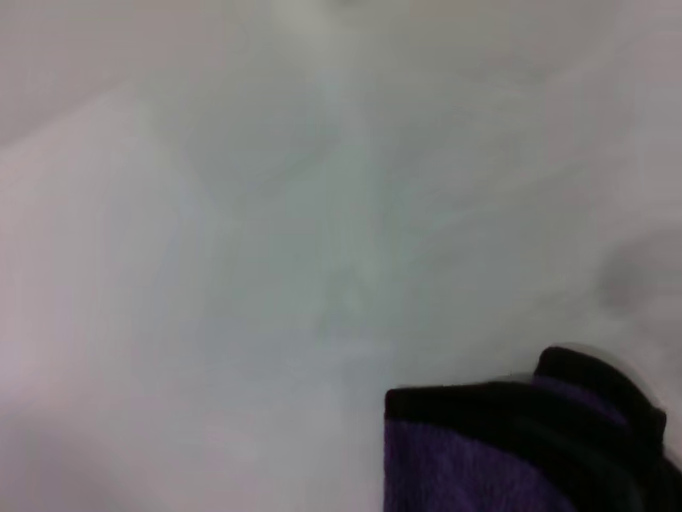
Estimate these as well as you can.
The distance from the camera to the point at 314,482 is 12.9 inches.
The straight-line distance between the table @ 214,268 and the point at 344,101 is 4.2 inches.
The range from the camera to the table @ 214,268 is 12.9 inches.
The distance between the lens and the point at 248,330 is 12.9 inches.
